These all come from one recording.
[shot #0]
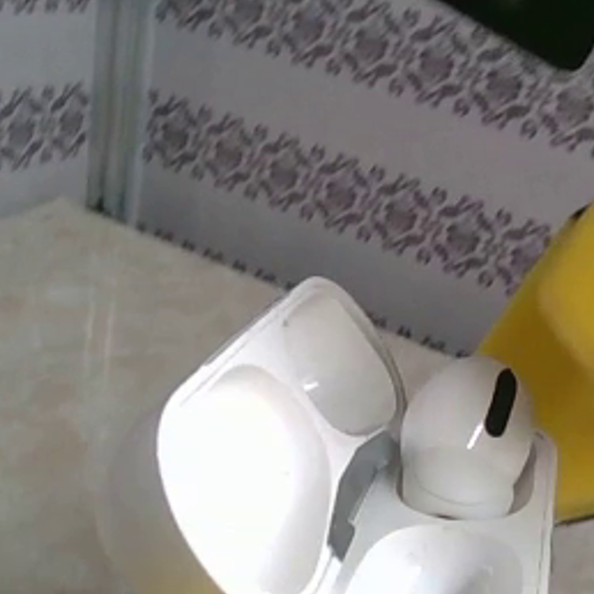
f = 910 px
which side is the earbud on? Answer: Right
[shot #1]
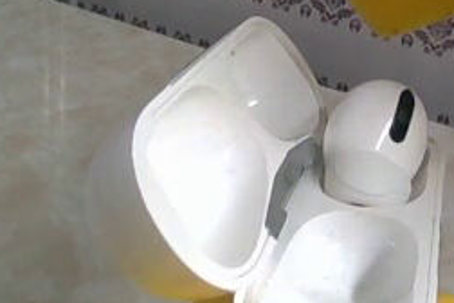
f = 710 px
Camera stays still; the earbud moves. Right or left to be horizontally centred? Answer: Left
